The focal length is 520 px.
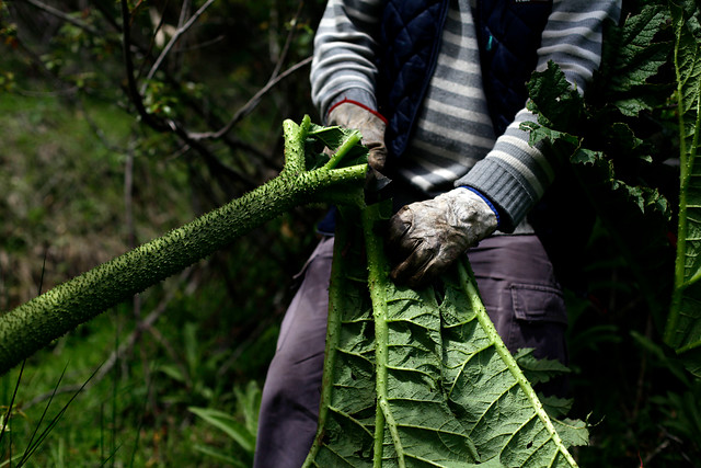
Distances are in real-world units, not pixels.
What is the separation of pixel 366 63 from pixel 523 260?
3.32ft

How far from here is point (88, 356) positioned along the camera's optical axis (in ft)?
12.8

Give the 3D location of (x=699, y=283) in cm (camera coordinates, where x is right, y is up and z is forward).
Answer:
(118, -17, 177)

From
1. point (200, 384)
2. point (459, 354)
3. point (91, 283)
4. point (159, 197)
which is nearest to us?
point (91, 283)

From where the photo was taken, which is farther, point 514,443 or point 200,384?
point 200,384

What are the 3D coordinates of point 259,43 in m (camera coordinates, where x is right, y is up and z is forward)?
(-0.79, 1.64, 4.50)

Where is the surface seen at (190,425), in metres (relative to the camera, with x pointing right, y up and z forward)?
(-1.03, -1.22, 3.34)

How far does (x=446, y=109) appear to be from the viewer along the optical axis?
6.56ft

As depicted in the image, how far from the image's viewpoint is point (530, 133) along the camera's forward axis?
1652 millimetres

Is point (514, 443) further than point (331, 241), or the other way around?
point (331, 241)

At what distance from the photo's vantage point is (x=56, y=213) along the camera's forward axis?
16.6ft

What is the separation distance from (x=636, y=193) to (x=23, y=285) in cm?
469

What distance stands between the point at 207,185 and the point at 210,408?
1.66 m

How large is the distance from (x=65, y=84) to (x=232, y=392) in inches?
108

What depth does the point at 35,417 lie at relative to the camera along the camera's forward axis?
3.05 meters

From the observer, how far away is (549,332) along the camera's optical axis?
1.96 m

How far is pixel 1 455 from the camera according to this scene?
188cm

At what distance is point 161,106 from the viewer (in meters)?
2.72

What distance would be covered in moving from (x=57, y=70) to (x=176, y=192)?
2.09 metres

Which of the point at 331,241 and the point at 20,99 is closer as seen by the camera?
the point at 331,241

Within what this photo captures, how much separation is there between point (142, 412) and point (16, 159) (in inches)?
143

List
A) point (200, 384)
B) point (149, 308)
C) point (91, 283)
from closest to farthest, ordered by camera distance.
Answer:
point (91, 283)
point (200, 384)
point (149, 308)

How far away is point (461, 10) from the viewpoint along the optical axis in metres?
1.97
